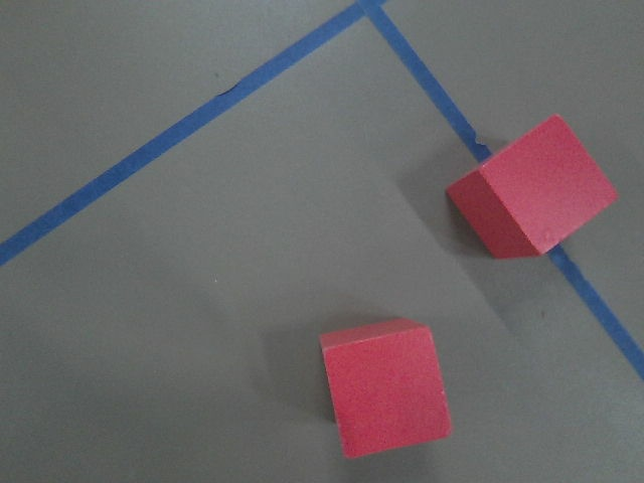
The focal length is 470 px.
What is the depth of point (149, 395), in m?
0.252
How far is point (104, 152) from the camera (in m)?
0.260
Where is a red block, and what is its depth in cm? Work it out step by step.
Location: (383, 371)
Endpoints: (332, 397), (440, 375)
Span in pixels = sqrt((440 - 332)^2 + (397 - 375)^2) = 110 px
Physical span ≈ 4.8 cm
Depth = focal length * physical span / span in pixels = 470 * 4.8 / 110 = 20.5 cm
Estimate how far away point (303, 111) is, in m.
0.267
